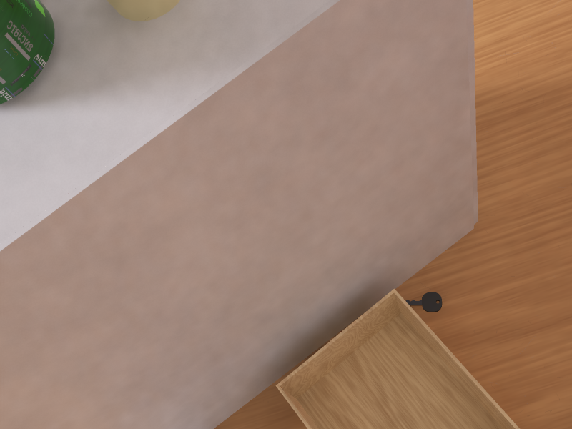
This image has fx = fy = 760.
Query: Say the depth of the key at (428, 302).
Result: 81.7 centimetres.
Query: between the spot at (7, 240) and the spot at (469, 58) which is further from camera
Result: The spot at (469, 58).
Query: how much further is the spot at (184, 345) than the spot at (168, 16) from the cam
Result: 18.4 centimetres.
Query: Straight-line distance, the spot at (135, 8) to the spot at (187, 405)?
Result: 42.0 centimetres.
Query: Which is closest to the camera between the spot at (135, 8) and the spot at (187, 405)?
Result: The spot at (135, 8).
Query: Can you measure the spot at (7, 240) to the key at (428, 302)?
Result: 51.5 centimetres.
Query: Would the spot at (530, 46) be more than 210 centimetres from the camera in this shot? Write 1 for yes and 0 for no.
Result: 0
